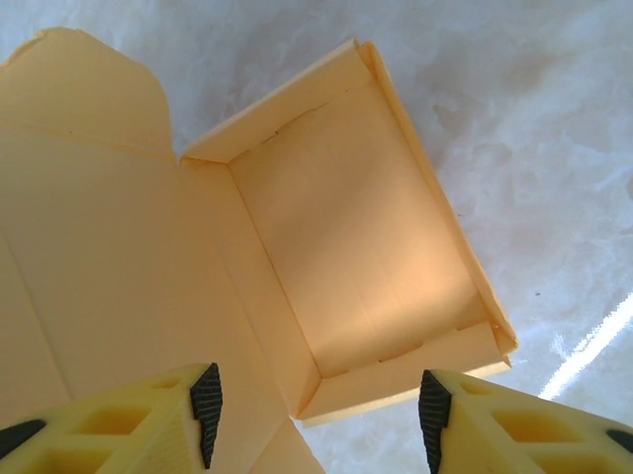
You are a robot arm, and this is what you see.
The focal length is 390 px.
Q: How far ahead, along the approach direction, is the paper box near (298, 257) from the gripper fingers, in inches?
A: About 5.1 in.
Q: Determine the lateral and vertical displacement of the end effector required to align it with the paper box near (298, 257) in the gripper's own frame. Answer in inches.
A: Left: 0.3 in, down: 1.4 in.
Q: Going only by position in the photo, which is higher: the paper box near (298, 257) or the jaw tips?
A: The paper box near (298, 257).
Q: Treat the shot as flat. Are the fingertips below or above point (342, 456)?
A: Above.
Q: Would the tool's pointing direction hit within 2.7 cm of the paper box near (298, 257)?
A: No.
